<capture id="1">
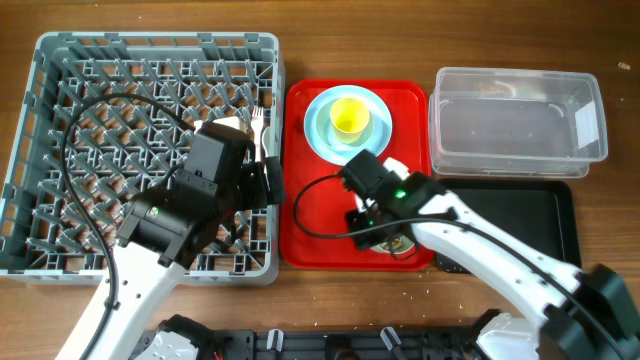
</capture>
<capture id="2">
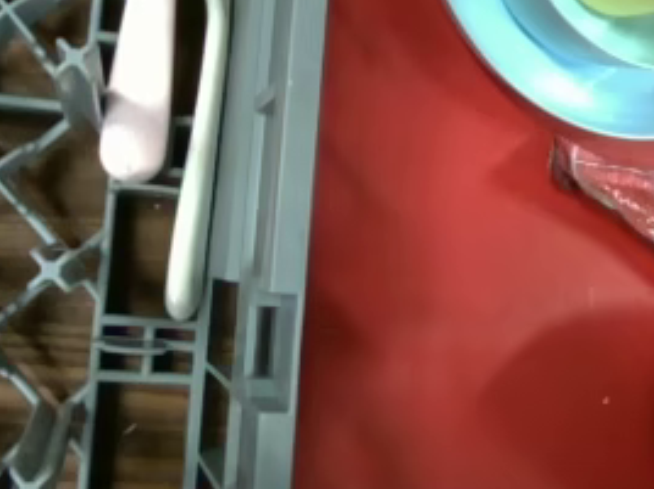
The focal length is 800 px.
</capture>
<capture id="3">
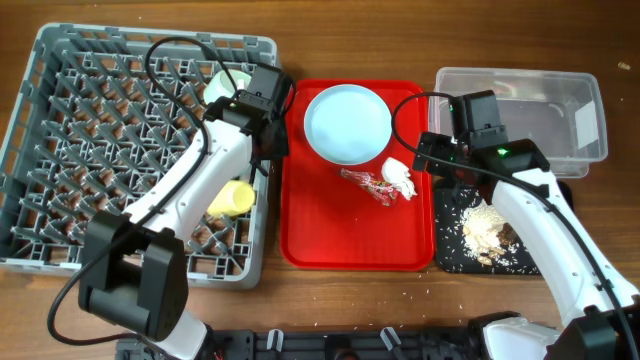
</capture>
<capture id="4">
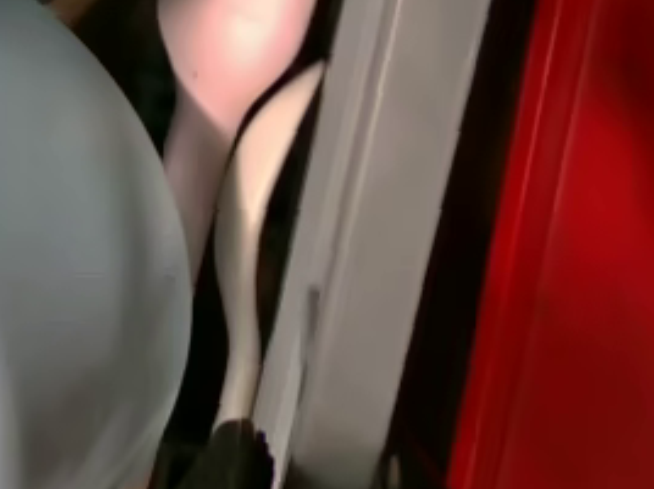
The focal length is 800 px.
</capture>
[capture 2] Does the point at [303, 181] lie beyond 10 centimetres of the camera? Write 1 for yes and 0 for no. 1
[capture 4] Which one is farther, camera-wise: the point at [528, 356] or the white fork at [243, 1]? the point at [528, 356]
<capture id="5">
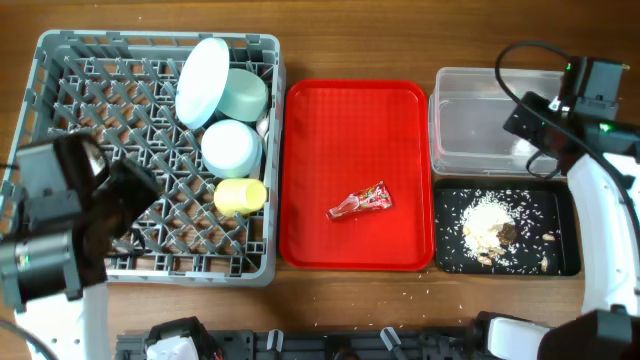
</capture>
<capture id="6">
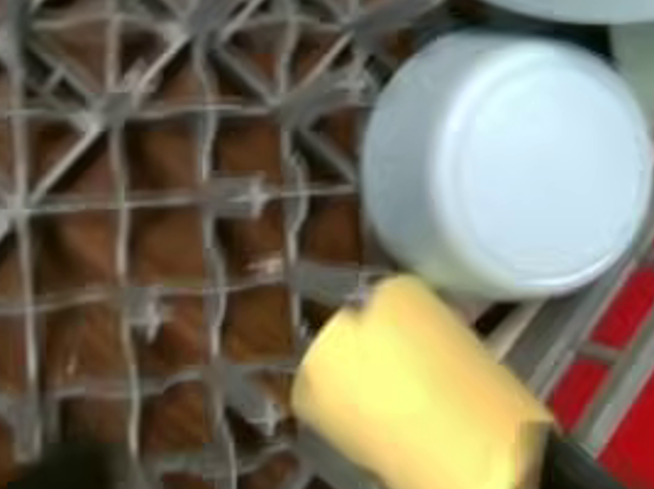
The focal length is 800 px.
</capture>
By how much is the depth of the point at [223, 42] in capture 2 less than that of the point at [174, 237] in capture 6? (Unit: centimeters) 9 centimetres
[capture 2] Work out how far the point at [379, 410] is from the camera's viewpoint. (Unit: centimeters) about 31 centimetres
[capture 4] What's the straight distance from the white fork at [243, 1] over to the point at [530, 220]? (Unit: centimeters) about 8 centimetres
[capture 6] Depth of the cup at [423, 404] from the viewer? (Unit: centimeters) about 29 centimetres
